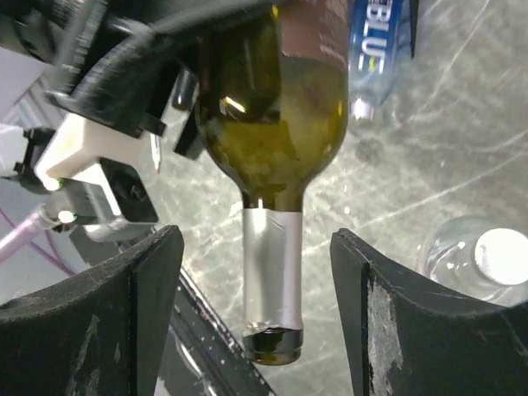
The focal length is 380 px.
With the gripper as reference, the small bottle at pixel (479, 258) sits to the right.
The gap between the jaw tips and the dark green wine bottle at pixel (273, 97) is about 2.4 inches.
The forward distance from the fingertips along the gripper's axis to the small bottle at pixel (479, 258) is 1.1 inches.
